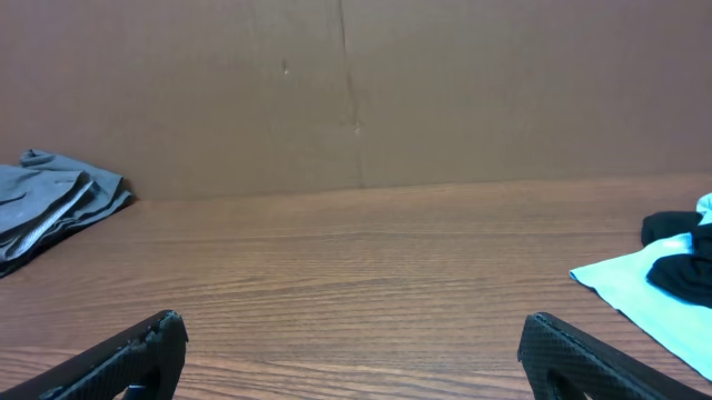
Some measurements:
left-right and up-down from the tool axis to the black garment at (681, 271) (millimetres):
299 to the right, then 126 down
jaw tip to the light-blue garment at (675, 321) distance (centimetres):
34.8
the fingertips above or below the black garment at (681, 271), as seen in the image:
below
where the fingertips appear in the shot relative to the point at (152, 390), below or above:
above
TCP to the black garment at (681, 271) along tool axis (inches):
7.9
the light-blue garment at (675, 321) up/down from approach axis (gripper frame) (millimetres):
148 down
